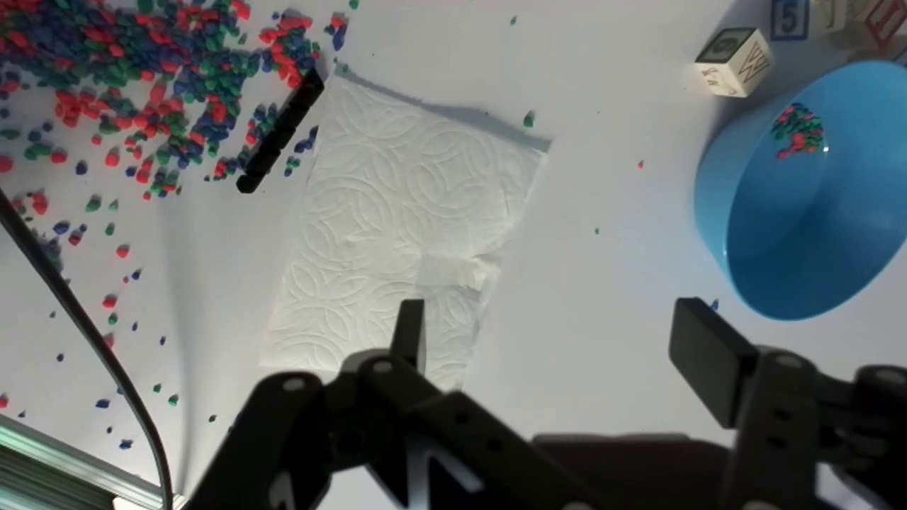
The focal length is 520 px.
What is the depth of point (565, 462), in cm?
8.7
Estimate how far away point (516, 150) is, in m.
0.340
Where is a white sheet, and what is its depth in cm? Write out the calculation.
Position in the image: (407, 213)
Opposite edges: (350, 353), (439, 115)
Size in pixels = √((439 - 350)² + (353 - 115)²) = 254 px
True size ≈ 16.7 cm
Distance from the camera = focal length · true size / size in pixels = 520 · 16.7 / 254 = 34.2 cm
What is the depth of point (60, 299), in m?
0.284
